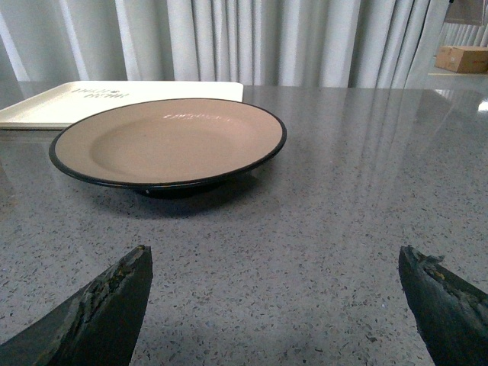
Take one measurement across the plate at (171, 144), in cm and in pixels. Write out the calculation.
True span ~ 21.1 cm
Opposite edges: (49, 153), (286, 136)
Apparent span = sqrt((286 - 49)**2 + (153 - 136)**2) = 238 px
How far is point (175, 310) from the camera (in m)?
0.180
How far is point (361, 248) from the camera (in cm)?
22.7
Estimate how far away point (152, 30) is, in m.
0.669
